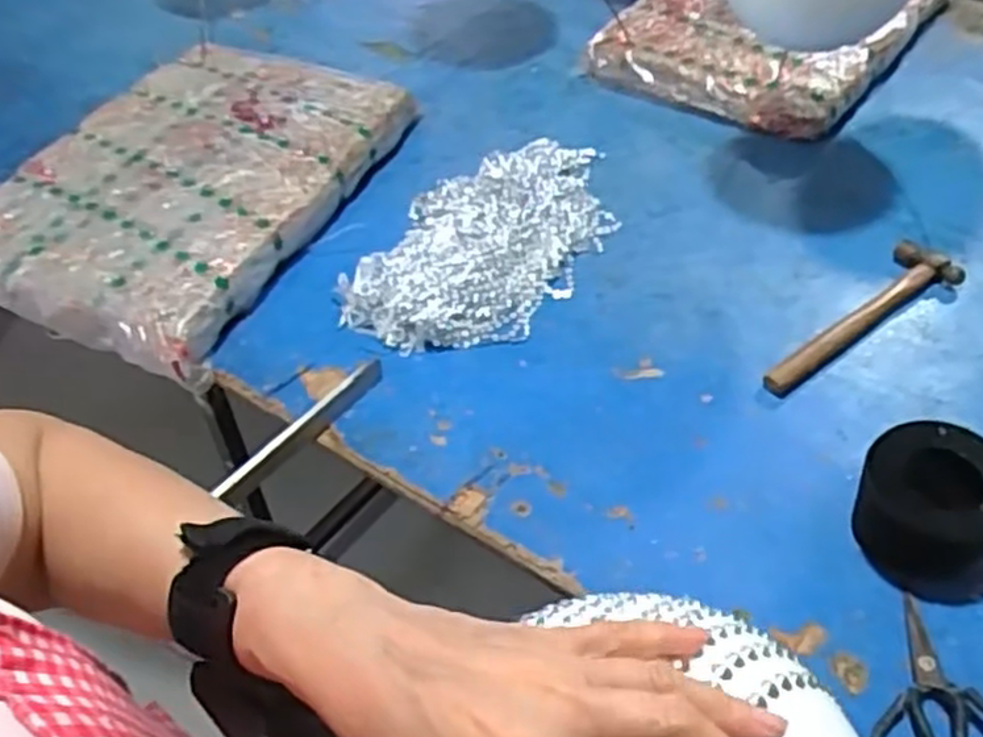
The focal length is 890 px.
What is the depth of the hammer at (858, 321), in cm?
91.4
